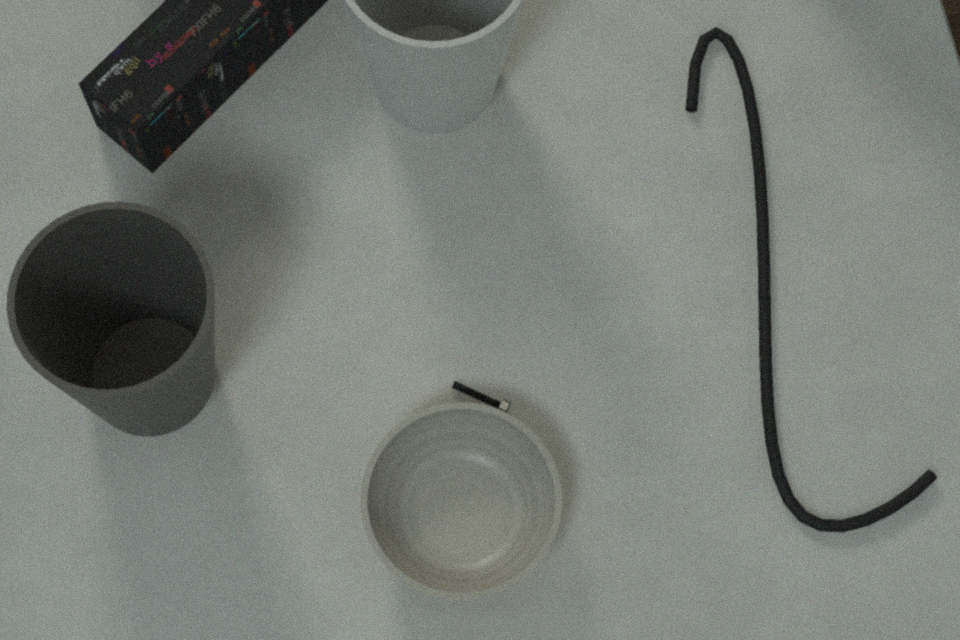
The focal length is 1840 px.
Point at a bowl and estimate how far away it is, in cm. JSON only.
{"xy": [461, 501], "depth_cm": 79.7}
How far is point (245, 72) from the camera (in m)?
0.855
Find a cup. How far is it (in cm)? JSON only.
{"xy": [118, 315], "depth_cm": 81.0}
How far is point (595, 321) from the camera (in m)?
0.829
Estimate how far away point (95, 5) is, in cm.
87.4
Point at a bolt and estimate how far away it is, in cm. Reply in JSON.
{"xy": [482, 397], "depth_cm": 81.2}
